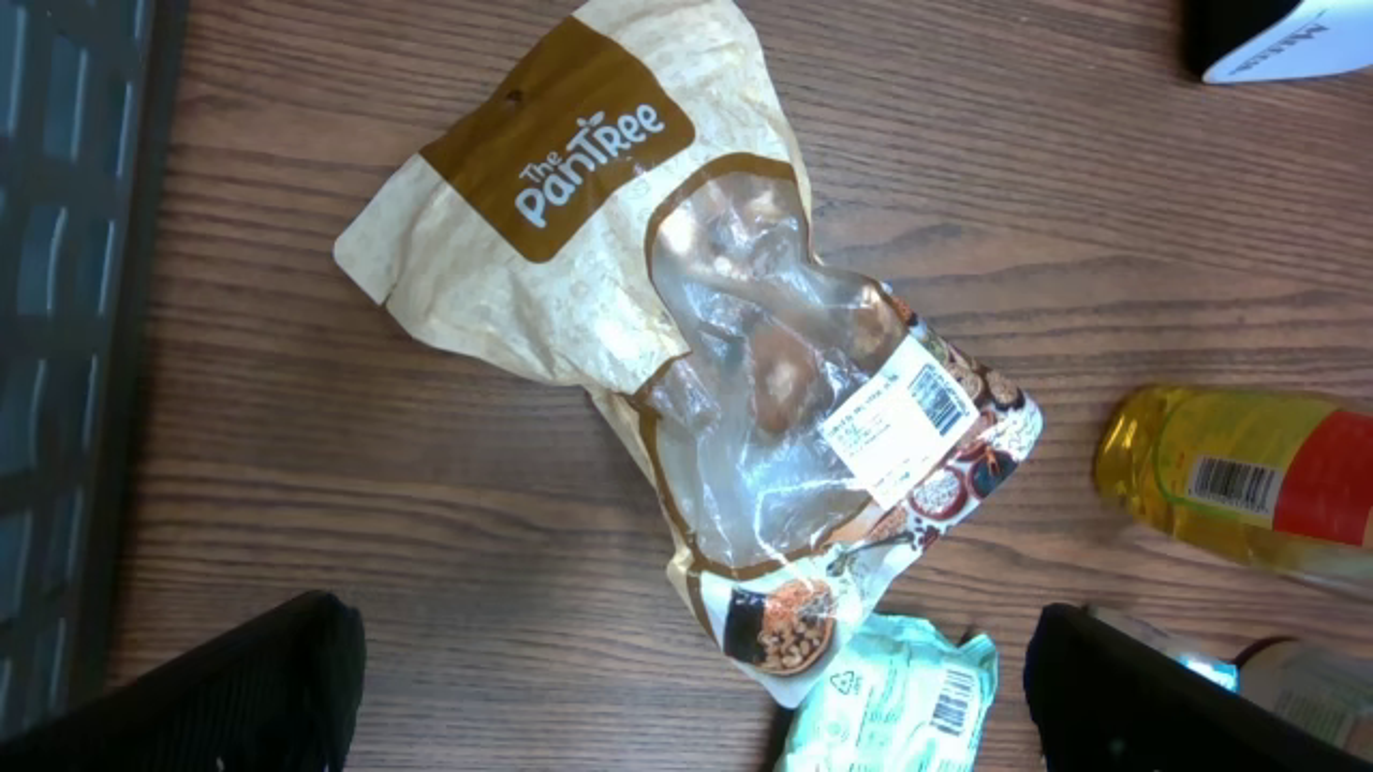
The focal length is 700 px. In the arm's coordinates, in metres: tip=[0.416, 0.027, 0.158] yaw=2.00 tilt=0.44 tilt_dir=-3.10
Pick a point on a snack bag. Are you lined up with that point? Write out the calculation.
Snack bag: at (580, 245)
Where the gripper would land: (607, 455)
Gap right in the picture ≈ -0.010 m
Gap up in the picture ≈ 0.069 m
Picture right, in the arm's axes = (cos(yaw), sin(yaw)) = (cos(2.00), sin(2.00)) = (-0.416, 0.909)
Picture up, in the arm's axes = (-sin(yaw), cos(yaw)) = (-0.909, -0.416)
Move = gap right * picture right + gap up * picture up = -0.010 * (-0.416, 0.909) + 0.069 * (-0.909, -0.416) = (-0.059, -0.038) m
New position = tip + move = (0.416, 0.027) + (-0.059, -0.038) = (0.357, -0.011) m
Length of the move = sqrt((-0.059)^2 + (-0.038)^2) = 0.070 m
Lined up (within 0.02 m)? 0.070 >= 0.02, so no
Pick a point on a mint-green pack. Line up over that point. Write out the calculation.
Mint-green pack: at (893, 710)
Where the gripper would land: (607, 455)
Gap right in the picture ≈ 0.106 m
Gap up in the picture ≈ -0.095 m
Picture right, in the arm's axes = (cos(yaw), sin(yaw)) = (cos(2.00), sin(2.00)) = (-0.416, 0.909)
Picture up, in the arm's axes = (-sin(yaw), cos(yaw)) = (-0.909, -0.416)
Move = gap right * picture right + gap up * picture up = 0.106 * (-0.416, 0.909) + (-0.095) * (-0.909, -0.416) = (0.042, 0.136) m
New position = tip + move = (0.416, 0.027) + (0.042, 0.136) = (0.458, 0.163) m
Length of the move = sqrt(0.042^2 + 0.136^2) = 0.142 m
Lined up before the move (within 0.02 m)? 0.142 >= 0.02, so no
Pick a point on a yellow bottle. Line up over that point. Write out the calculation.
Yellow bottle: at (1236, 468)
Where the gripper would land: (607, 455)
Gap right in the picture ≈ 0.208 m
Gap up in the picture ≈ 0.001 m
Picture right, in the arm's axes = (cos(yaw), sin(yaw)) = (cos(2.00), sin(2.00)) = (-0.416, 0.909)
Picture up, in the arm's axes = (-sin(yaw), cos(yaw)) = (-0.909, -0.416)
Move = gap right * picture right + gap up * picture up = 0.208 * (-0.416, 0.909) + 0.001 * (-0.909, -0.416) = (-0.087, 0.189) m
New position = tip + move = (0.416, 0.027) + (-0.087, 0.189) = (0.329, 0.216) m
Length of the move = sqrt((-0.087)^2 + 0.189^2) = 0.208 m
Lined up before the move (within 0.02 m)? 0.208 >= 0.02, so no
